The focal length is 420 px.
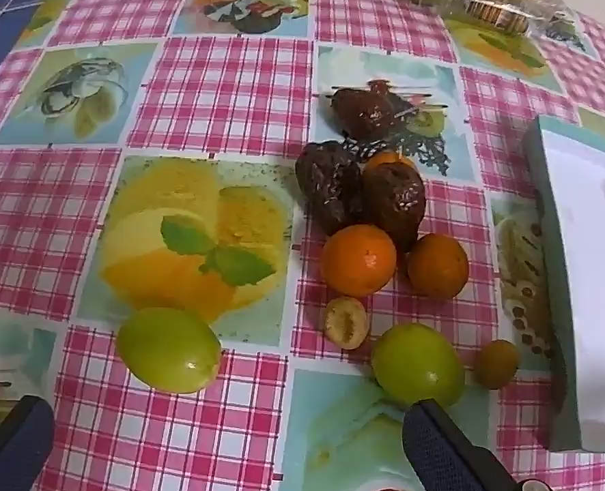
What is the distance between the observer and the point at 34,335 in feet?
0.64

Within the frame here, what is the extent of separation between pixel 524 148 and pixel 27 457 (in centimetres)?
34.5

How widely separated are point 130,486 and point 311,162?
7.65 inches

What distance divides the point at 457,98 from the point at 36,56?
368 millimetres

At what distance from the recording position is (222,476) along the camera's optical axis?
0.18 m

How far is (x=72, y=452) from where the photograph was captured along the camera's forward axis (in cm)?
17.1

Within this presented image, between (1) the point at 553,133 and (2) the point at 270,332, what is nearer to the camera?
(2) the point at 270,332

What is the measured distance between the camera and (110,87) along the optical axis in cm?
28.4

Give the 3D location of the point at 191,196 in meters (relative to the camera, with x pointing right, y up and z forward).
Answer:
(-0.066, 0.030, 0.246)

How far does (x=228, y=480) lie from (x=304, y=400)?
0.05 m

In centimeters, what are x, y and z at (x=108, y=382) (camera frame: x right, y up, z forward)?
(-9.8, -7.1, 19.1)

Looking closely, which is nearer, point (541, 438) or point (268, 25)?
point (541, 438)

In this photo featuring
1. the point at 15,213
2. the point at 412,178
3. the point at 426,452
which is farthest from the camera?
the point at 15,213

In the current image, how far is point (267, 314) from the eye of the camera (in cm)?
21.7

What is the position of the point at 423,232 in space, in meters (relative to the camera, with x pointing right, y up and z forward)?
(0.074, 0.008, 0.250)

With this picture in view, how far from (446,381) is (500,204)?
14.1 centimetres

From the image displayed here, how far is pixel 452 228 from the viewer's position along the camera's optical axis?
0.831 feet

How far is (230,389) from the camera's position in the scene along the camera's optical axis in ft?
0.65

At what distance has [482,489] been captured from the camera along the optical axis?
0.233ft

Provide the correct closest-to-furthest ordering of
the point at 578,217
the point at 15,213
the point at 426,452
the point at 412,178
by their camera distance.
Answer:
the point at 426,452 → the point at 412,178 → the point at 15,213 → the point at 578,217

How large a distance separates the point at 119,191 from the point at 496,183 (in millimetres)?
253

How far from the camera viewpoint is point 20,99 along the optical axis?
0.28m

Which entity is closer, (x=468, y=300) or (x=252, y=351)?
(x=252, y=351)
